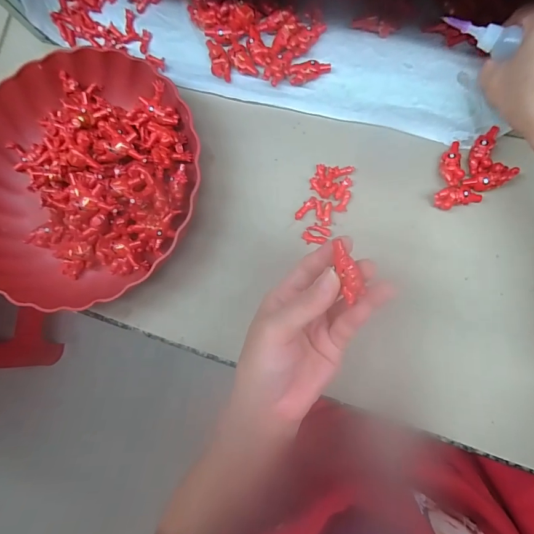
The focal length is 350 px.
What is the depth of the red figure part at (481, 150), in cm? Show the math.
Edges: (493, 125), (483, 172)
Real span: about 4.2 cm
Span in the image = sqrt((493 - 483)^2 + (172 - 125)^2) = 48 px
Depth = focal length * real span / span in the image = 350 * 4.2 / 48 = 30.6 cm
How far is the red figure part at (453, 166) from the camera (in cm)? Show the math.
Edges: (451, 143), (459, 185)
Real span: about 3.8 cm
Span in the image = sqrt((459 - 451)^2 + (185 - 143)^2) = 43 px
Depth = focal length * real span / span in the image = 350 * 3.8 / 43 = 30.9 cm
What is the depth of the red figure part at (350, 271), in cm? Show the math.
Edges: (336, 238), (355, 303)
Real span: about 4.4 cm
Span in the image = sqrt((355 - 336)^2 + (303 - 238)^2) = 68 px
Depth = focal length * real span / span in the image = 350 * 4.4 / 68 = 22.6 cm
